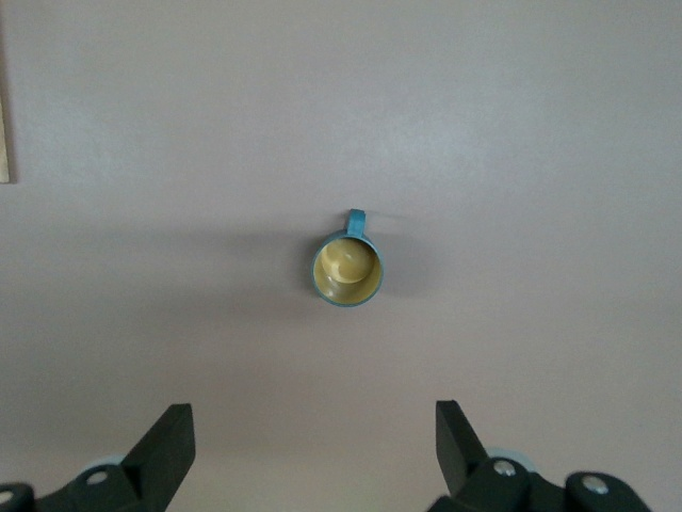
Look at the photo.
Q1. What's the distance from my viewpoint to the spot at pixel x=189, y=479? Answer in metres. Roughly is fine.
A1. 0.62

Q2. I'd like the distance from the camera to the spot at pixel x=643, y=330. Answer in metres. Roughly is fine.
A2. 0.55

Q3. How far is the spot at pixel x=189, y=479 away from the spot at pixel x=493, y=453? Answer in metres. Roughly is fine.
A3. 0.45

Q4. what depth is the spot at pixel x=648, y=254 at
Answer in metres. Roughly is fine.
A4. 0.53

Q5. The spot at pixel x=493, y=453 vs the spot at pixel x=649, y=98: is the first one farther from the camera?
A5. Yep.

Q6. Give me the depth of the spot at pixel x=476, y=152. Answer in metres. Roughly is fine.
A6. 0.52

